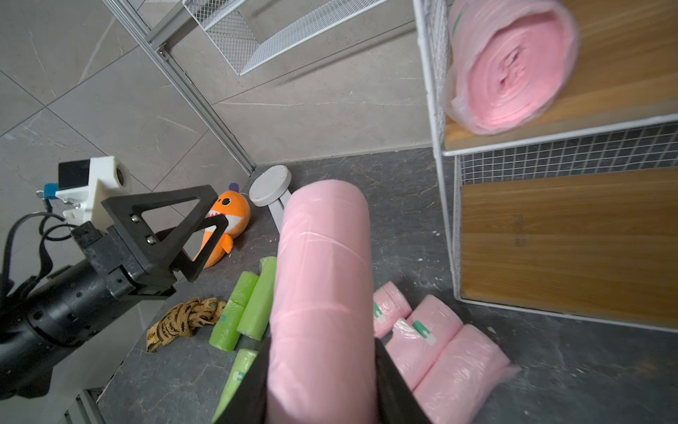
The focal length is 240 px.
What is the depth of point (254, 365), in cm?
7.6
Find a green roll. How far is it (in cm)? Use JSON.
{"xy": [243, 358], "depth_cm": 37.0}
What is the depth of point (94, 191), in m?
0.21
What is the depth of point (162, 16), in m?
0.58
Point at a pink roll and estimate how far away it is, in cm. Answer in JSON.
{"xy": [321, 361], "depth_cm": 6.8}
